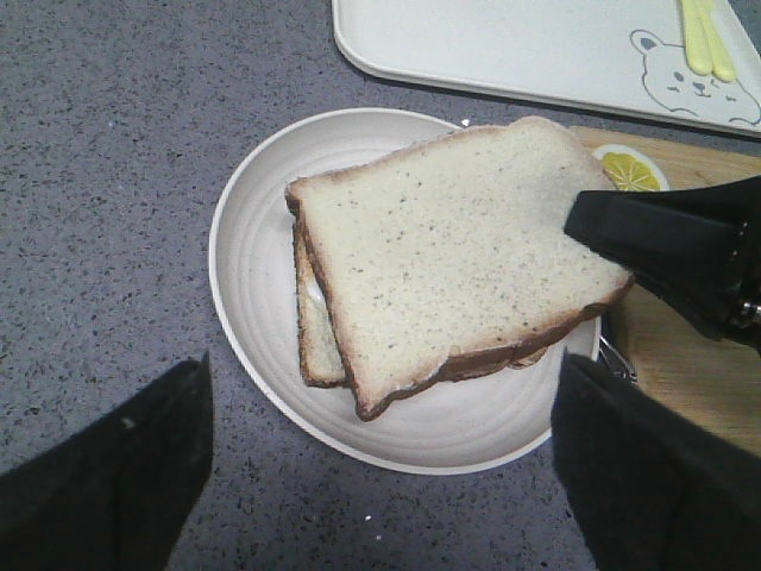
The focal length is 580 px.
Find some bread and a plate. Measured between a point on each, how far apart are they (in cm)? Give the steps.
Bread: pixel (450, 274), depth ≈ 25.0 cm
Plate: pixel (473, 425), depth ≈ 27.4 cm
Offset across the image ≈ 7.3 cm
Depth offset = 27.4 - 25.0 = 2.4 cm
Total distance = sqrt(offset across the image^2 + depth offset^2) = sqrt(7.3^2 + 2.4^2) = 7.7 cm
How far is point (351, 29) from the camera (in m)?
0.39
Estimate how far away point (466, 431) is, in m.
0.27
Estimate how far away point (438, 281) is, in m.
0.25
